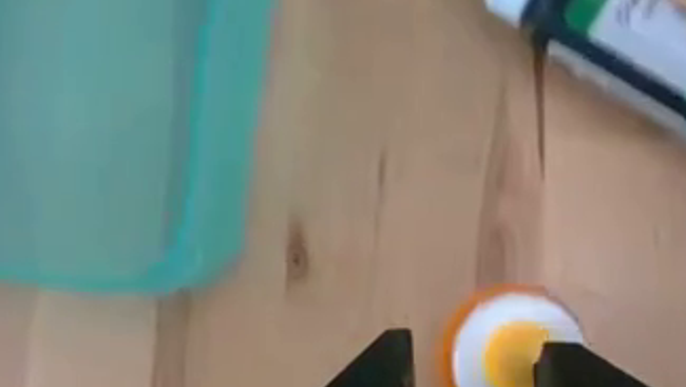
<question>Give the straight-line distance between the green bottle and the tool tip.
1: 20.5 cm
2: 13.8 cm</question>
<answer>2</answer>
